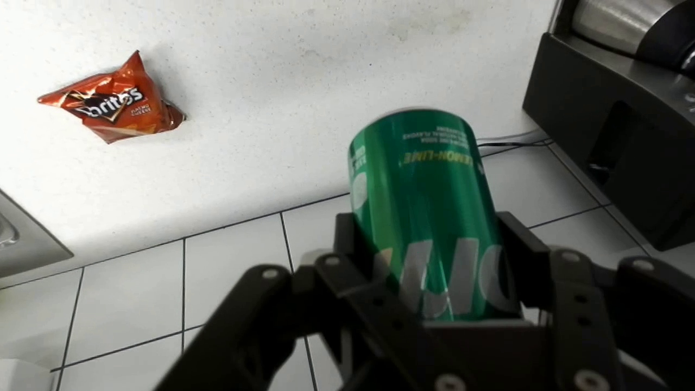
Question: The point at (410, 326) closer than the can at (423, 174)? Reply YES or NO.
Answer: YES.

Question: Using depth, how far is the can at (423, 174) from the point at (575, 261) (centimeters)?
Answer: It comes to 5.4 cm.

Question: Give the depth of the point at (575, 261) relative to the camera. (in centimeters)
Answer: About 11.7 cm.

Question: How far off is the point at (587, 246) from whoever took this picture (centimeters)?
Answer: Around 71.7 cm.

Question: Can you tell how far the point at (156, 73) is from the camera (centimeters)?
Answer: Approximately 55.8 cm.

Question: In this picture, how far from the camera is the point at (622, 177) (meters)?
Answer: About 0.600 m.

